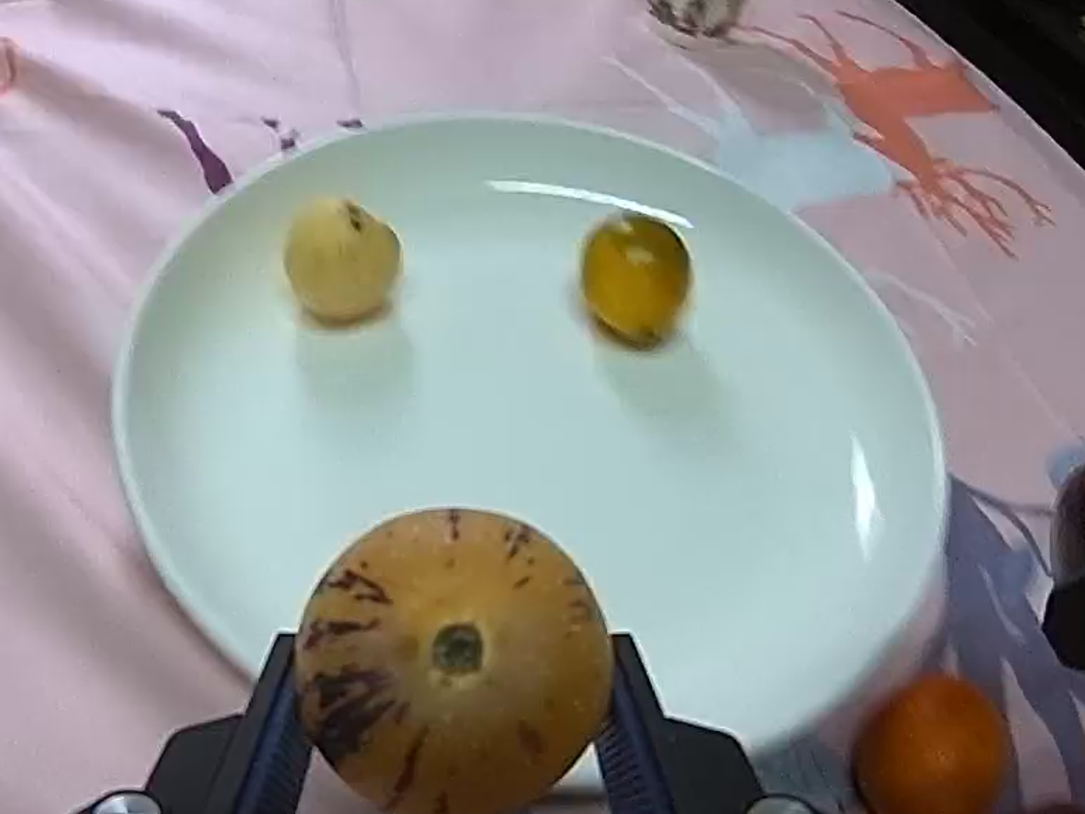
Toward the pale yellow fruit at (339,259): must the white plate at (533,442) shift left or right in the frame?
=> left
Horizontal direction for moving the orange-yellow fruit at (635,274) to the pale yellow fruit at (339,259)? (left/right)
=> left
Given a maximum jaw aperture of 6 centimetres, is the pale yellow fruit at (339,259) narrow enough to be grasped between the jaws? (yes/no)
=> yes
